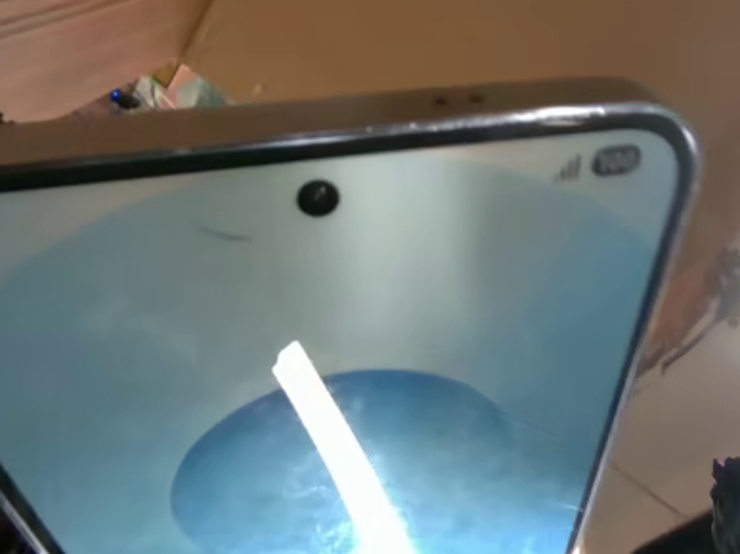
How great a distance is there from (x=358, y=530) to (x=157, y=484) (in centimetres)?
2.8

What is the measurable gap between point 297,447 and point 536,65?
2.607 feet

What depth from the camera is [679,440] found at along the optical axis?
2802 mm

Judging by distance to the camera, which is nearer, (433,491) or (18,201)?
(18,201)

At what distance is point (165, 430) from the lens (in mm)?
68

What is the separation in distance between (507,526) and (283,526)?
0.032m

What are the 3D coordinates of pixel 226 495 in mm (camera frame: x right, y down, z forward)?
(-17, 26, 76)

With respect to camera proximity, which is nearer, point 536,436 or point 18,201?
point 18,201

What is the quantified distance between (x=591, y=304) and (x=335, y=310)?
2.6 centimetres

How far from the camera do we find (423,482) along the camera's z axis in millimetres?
81

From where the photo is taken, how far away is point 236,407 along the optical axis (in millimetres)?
68

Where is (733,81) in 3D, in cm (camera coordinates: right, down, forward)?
(45.9, -24.9, 73.0)

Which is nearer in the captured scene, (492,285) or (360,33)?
(492,285)

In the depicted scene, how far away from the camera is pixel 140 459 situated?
70 mm

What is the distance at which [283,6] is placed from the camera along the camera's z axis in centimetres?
81.9

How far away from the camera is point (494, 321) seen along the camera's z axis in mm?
63

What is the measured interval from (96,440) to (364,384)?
0.091 ft

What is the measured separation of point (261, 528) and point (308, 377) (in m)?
0.027

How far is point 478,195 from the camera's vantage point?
0.177 feet

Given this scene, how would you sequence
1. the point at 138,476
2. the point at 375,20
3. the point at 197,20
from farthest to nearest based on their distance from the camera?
the point at 197,20 > the point at 375,20 > the point at 138,476

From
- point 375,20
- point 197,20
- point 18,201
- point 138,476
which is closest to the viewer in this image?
point 18,201

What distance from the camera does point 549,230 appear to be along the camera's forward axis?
5.7cm

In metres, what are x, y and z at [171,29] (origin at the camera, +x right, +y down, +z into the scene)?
(-0.242, -0.305, 0.784)
